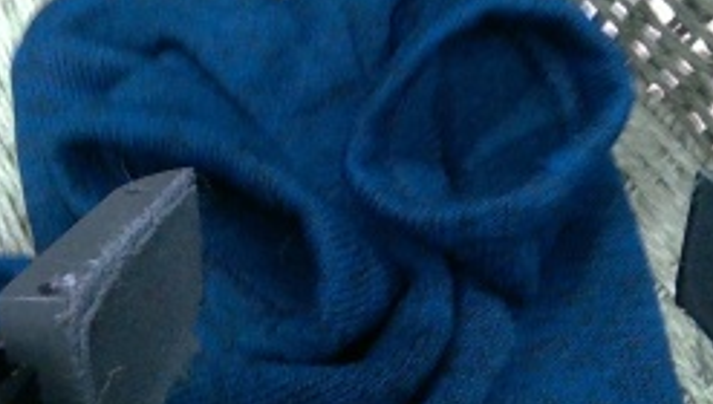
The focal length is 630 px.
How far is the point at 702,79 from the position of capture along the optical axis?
0.177 m

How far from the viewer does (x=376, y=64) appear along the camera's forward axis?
7.08 inches

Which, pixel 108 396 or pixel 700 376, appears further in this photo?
pixel 700 376

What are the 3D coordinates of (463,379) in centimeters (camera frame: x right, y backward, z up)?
(2.6, -15.3, -4.3)

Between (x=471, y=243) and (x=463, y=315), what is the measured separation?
0.019 m

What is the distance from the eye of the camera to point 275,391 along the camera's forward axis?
0.153 m

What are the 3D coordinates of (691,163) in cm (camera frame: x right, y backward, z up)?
(10.9, -19.7, 1.3)

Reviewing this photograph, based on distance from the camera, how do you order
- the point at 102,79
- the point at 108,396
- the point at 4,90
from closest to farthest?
the point at 108,396, the point at 102,79, the point at 4,90

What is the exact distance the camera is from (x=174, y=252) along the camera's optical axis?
87 millimetres

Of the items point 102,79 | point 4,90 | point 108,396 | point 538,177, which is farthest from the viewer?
point 4,90

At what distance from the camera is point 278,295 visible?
0.169 meters

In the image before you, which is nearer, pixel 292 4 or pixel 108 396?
pixel 108 396

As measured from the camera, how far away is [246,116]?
17.8cm

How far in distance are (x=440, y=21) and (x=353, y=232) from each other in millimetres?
61

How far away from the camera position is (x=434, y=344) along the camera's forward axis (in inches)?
5.97

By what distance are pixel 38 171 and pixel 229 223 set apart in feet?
0.173

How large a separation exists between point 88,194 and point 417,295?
0.091m

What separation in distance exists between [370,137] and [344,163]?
0.010 m

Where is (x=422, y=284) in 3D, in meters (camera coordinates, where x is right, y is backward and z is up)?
(0.017, -0.155, -0.020)

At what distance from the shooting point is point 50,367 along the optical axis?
6.6 centimetres

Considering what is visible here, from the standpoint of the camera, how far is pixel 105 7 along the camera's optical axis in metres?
0.188

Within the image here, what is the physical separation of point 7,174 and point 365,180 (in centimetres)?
12.2

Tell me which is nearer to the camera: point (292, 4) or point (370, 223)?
point (370, 223)
